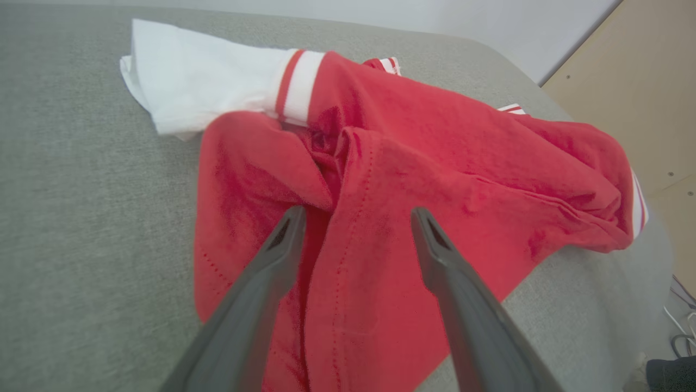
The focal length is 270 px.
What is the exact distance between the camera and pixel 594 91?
929mm

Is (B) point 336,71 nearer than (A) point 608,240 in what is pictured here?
Yes

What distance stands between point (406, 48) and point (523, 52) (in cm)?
81.2

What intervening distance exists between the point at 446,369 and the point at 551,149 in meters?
0.17

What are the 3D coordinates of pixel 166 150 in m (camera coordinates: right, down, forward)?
(-0.101, -0.031, 0.143)

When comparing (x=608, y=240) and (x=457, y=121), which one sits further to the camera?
(x=608, y=240)

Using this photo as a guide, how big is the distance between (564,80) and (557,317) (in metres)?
1.22

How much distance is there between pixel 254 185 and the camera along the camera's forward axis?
0.383ft

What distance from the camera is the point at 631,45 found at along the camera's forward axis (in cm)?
81.0

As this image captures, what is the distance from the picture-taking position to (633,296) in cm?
25.9

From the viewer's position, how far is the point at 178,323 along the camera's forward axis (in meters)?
0.11

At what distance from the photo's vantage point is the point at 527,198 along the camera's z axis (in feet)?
0.59

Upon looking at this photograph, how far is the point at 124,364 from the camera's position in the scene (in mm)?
94

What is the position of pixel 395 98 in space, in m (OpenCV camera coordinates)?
(0.026, -0.061, 0.150)

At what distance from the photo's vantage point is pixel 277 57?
0.12 metres

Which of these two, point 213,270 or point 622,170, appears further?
point 622,170

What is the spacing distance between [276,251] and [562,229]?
0.732ft

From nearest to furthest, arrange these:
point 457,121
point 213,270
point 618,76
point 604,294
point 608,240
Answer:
point 213,270
point 457,121
point 608,240
point 604,294
point 618,76

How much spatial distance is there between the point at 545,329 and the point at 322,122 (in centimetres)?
21.5

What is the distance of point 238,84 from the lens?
0.11 metres

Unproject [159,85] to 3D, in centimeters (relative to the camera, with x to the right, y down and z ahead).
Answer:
(-7.9, -5.0, 10.6)

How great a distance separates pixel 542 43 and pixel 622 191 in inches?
39.00

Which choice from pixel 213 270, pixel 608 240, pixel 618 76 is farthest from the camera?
pixel 618 76
